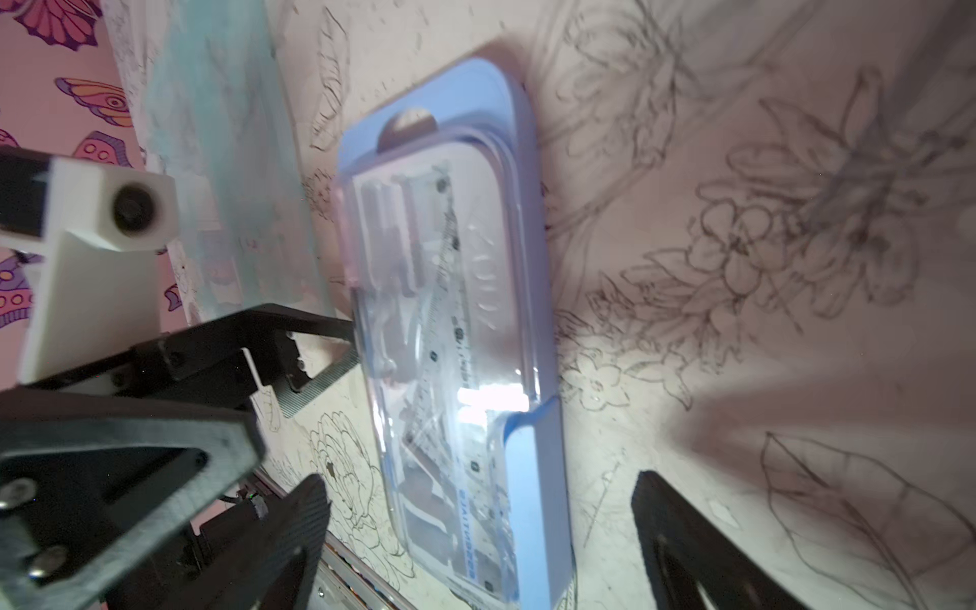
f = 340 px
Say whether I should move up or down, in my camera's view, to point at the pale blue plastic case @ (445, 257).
up
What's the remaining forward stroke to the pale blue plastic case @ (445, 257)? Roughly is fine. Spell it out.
six centimetres
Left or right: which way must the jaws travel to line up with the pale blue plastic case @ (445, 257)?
left
